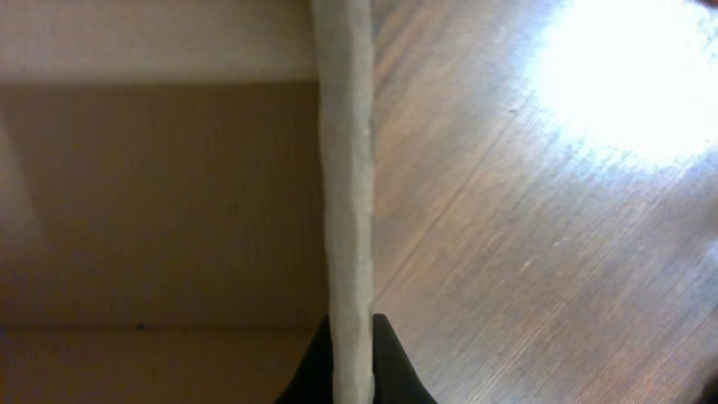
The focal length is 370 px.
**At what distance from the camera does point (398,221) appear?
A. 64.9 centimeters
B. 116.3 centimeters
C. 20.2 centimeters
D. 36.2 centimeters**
C. 20.2 centimeters

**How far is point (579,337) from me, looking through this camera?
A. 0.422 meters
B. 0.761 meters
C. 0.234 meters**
C. 0.234 meters

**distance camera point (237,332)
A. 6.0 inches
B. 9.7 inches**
A. 6.0 inches

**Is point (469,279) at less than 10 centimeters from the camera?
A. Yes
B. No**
B. No

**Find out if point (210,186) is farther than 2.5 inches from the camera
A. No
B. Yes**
B. Yes

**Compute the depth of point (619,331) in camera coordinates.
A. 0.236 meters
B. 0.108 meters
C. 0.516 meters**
A. 0.236 meters

